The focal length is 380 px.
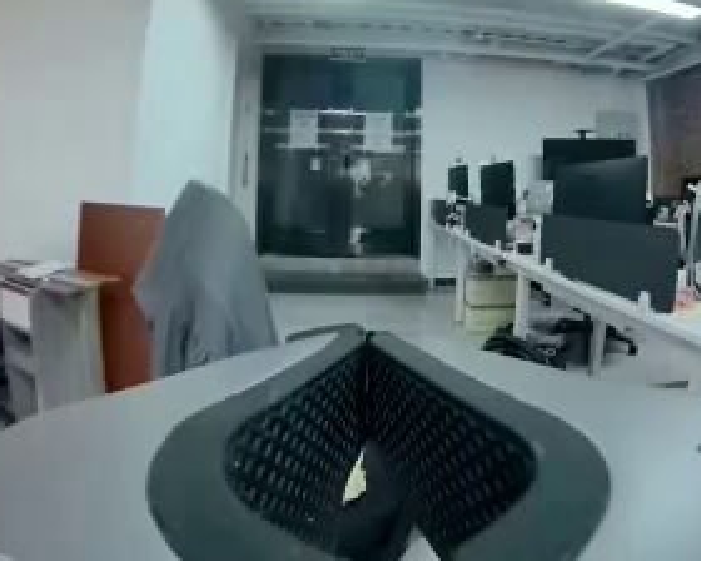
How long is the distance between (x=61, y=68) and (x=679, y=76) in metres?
5.815

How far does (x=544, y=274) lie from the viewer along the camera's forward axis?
1609mm

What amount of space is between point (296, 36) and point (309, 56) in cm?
45.2

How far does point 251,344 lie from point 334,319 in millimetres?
2830

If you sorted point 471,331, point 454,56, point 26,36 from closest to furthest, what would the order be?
point 26,36 < point 471,331 < point 454,56

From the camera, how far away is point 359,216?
4.337m

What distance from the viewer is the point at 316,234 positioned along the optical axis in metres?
4.375

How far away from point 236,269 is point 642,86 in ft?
18.757

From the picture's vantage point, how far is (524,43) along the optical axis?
3463 millimetres

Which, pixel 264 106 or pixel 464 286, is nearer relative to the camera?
pixel 464 286

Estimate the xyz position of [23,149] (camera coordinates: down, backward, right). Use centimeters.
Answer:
(-53.4, -152.9, -168.8)

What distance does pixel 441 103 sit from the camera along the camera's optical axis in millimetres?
3964

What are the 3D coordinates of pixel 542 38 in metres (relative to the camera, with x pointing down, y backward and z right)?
(-2.608, -3.390, 2.238)

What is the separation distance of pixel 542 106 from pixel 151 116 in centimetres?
424.9

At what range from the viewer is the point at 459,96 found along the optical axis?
393.4 centimetres

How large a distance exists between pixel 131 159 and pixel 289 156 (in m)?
2.772

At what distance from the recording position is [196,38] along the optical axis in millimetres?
1963

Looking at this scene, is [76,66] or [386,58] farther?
[386,58]

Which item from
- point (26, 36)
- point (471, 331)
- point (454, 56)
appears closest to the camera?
point (26, 36)

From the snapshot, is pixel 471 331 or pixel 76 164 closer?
pixel 76 164

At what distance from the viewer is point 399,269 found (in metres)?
4.449

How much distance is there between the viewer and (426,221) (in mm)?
4269

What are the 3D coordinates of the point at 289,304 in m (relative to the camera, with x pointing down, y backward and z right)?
(0.236, -3.744, -0.583)
